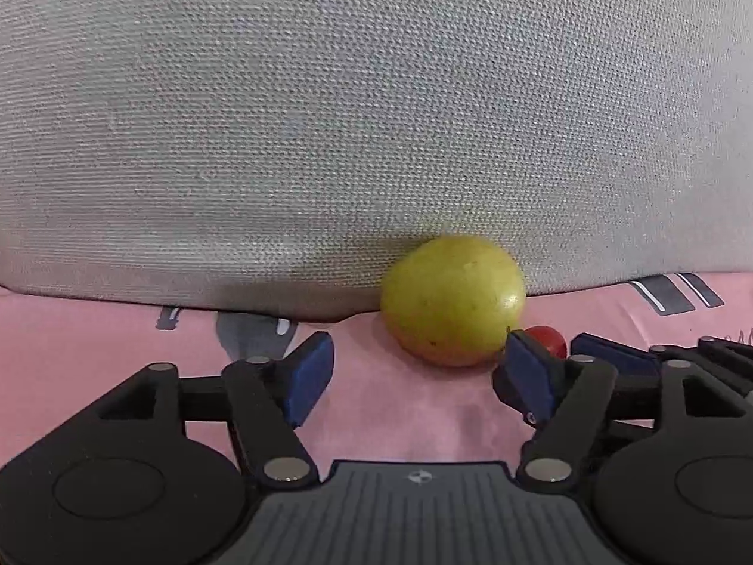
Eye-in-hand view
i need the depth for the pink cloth ~169 mm
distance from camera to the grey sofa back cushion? ~171 mm
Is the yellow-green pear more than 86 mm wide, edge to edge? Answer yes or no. No
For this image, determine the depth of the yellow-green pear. ~192 mm
